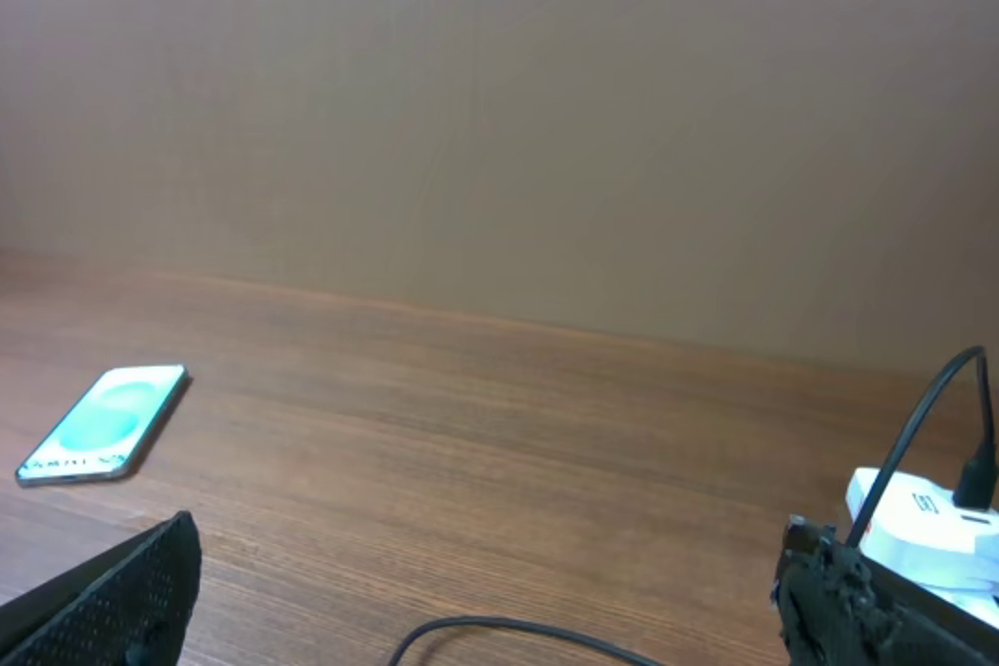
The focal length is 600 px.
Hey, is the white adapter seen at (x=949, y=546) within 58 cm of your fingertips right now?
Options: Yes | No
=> Yes
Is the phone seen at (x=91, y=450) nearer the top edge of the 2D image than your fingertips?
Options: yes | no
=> yes
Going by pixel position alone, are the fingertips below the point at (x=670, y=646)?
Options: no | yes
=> no
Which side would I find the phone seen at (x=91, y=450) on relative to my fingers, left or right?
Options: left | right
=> left
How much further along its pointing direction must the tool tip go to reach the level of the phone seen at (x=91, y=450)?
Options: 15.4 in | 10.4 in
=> 10.4 in
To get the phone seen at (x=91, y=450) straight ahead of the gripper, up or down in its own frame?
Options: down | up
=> down
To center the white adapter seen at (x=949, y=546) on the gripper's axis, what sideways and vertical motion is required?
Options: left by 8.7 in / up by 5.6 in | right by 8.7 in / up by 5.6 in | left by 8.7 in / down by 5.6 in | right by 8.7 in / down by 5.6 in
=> right by 8.7 in / down by 5.6 in
